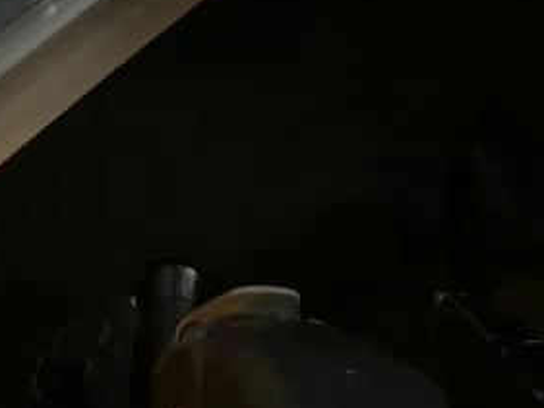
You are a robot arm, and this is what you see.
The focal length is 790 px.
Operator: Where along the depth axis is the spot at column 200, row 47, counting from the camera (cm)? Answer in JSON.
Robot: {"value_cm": 67.2}
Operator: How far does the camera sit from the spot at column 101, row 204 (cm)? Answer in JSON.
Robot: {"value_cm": 66.5}
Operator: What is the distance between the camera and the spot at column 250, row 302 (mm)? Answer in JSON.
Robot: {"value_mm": 379}
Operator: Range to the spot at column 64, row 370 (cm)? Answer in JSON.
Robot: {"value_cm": 8.4}
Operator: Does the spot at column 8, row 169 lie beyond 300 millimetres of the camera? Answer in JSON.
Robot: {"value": true}
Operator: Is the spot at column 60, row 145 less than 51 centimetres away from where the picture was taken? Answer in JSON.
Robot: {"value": false}
